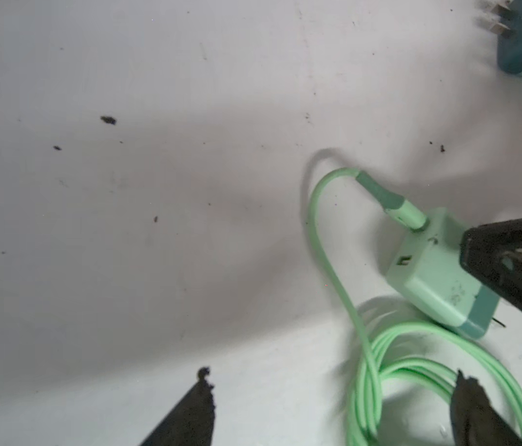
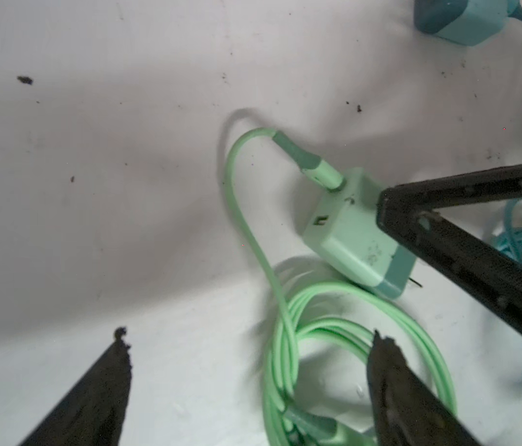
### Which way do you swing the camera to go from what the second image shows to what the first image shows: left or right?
Left

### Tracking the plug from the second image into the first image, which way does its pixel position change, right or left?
Right

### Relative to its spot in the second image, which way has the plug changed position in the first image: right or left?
Right

